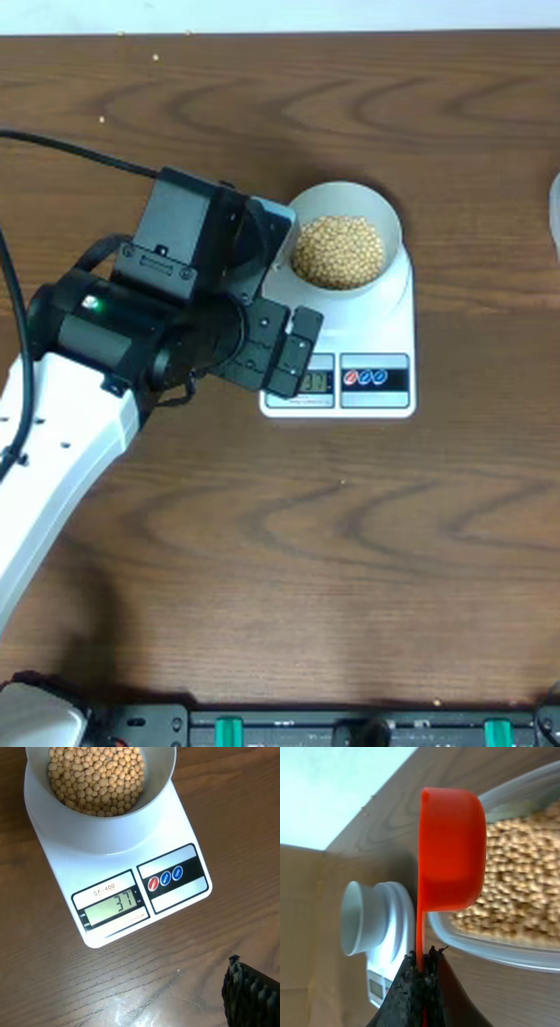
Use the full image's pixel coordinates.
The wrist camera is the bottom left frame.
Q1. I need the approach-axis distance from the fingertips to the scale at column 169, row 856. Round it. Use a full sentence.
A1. Along the gripper's pointing direction, the scale at column 169, row 856 lies ahead of the fingertips by 0.18m.

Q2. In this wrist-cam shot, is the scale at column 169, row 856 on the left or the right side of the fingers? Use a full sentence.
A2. To bring the tool in line with the scale at column 169, row 856, nudge it right.

